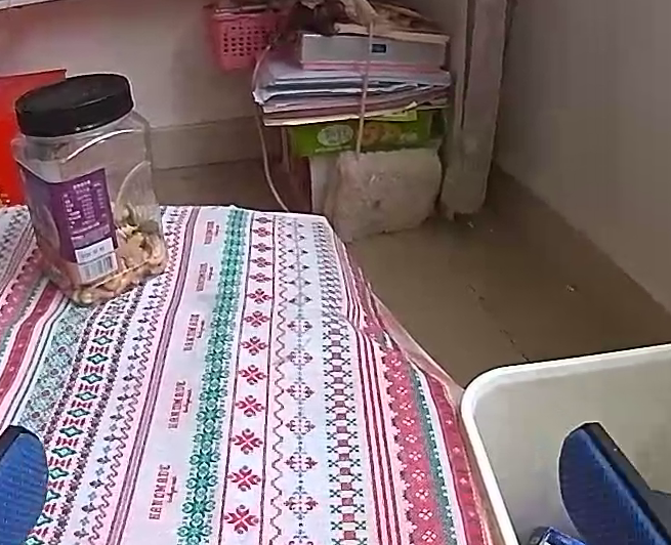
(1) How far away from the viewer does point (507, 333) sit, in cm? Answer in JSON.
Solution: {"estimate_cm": 88.4}
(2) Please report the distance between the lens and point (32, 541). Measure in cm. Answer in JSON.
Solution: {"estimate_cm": 29.5}
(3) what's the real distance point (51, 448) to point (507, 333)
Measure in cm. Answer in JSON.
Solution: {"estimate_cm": 67.7}
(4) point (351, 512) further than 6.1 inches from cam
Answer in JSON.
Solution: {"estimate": true}
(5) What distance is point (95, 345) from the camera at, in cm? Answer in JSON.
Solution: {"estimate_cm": 44.2}
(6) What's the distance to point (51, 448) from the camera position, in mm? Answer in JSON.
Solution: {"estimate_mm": 358}
